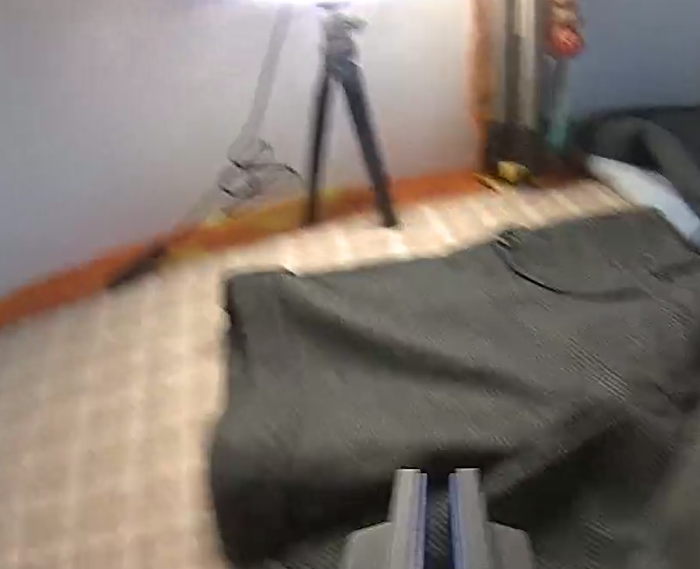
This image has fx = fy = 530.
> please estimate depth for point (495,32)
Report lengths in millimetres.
Roughly 488 mm.
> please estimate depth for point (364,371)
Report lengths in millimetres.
Roughly 310 mm.
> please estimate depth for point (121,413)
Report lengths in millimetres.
Roughly 346 mm.
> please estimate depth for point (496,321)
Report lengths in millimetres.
Roughly 340 mm.
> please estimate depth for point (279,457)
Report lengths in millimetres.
Roughly 243 mm.
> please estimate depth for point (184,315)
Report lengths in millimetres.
Roughly 431 mm.
